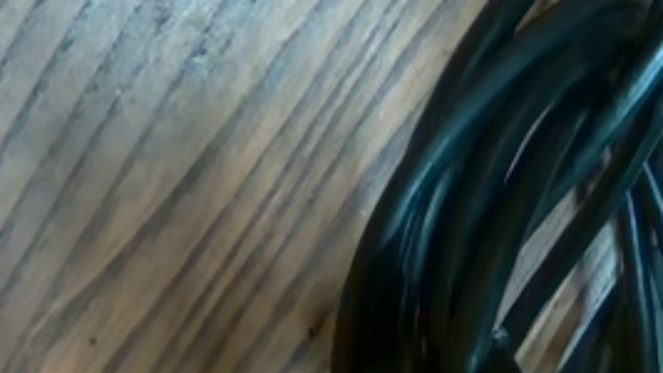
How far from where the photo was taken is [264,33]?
173mm

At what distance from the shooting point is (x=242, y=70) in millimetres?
174

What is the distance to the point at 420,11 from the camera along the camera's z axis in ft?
0.578

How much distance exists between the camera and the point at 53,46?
0.169m

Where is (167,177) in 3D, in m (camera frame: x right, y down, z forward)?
(-0.033, -0.002, 0.174)

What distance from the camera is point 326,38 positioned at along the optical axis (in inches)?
6.88

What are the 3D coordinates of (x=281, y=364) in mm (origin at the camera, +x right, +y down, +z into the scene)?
(-10, 37, 181)

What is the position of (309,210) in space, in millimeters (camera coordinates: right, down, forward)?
(-4, 5, 178)

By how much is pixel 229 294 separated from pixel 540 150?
9.2cm

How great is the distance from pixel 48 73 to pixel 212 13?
0.034 m

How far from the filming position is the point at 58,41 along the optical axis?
169 millimetres

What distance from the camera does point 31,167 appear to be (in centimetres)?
17.1

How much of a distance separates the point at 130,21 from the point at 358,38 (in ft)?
0.154

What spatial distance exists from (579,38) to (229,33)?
3.44 inches

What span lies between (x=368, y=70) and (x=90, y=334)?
78mm

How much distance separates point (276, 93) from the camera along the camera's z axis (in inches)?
6.88

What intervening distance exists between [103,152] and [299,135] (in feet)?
0.129

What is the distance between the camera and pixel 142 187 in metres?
0.174
